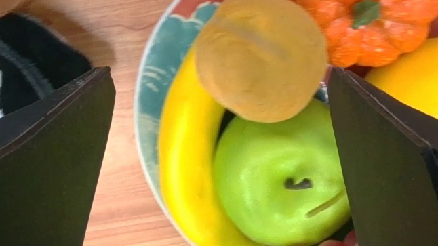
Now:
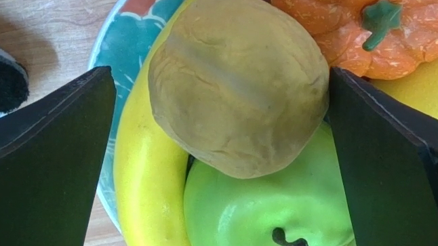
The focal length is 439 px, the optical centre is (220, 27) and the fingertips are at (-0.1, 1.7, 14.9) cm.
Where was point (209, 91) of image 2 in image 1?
[242, 48]
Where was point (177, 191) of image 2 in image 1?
[209, 155]
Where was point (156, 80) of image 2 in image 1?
[203, 44]
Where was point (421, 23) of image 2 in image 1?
[396, 16]
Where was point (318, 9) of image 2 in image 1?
[320, 4]
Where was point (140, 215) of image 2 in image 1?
[179, 176]
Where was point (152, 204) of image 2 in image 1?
[189, 164]
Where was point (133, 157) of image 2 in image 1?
[177, 124]
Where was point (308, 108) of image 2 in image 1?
[312, 61]
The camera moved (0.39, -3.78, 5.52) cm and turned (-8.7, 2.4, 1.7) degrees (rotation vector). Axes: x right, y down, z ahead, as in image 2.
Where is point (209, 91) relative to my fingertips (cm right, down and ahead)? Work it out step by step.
Match in image 1: (242, 48)
Lens distortion: small
With the camera's turn undone = (242, 48) rotated by (8.7, -2.4, -1.7) degrees = (223, -19)
Shift in y = -19 - 91 = -110 px
Pixels from centre = -19 - 27 = -46 px
Depth = (focal length × move down - pixels from centre × move ahead) / shift = (439 × (-3.78) - (-46) × 5.52) / (-110) = (-1659.42 - (-253.92)) / (-110) = -1405.5 / (-110) = 12.8 cm
Right of the camera = (x - centre x) × depth / focal length = (209 - 220) × 12.8 / 439 = -0.3 cm
Down from the camera = (y - centre y) × depth / focal length = (91 - 27) × 12.8 / 439 = 1.9 cm
From the fingertips = (right, down, depth) - fingertips = (-0.3, 1.9, 12.8) - (-0.1, 1.7, 14.9) = (-0.2, 0.2, -2.1) cm
Between the fingers? maybe
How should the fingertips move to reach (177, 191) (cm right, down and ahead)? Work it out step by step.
Match in image 1: (209, 155)
Lens distortion: small
With the camera's turn undone = (209, 155) rotated by (8.7, -2.4, -1.7) degrees = (194, 86)
Shift in y = 86 - 191 = -105 px
Pixels from centre = 86 - 27 = 59 px
Depth = (focal length × move down - pixels from centre × move ahead) / shift = (439 × (-3.78) - 59 × 5.52) / (-105) = (-1659.42 - 325.68) / (-105) = -1985.1 / (-105) = 18.9 cm
Right of the camera = (x - centre x) × depth / focal length = (177 - 220) × 18.9 / 439 = -1.9 cm
Down from the camera = (y - centre y) × depth / focal length = (191 - 27) × 18.9 / 439 = 7.1 cm
From the fingertips = (right, down, depth) - fingertips = (-1.9, 7.1, 18.9) - (-0.1, 1.7, 14.9) = (-1.8, 5.4, 4.0) cm
Between the fingers? no
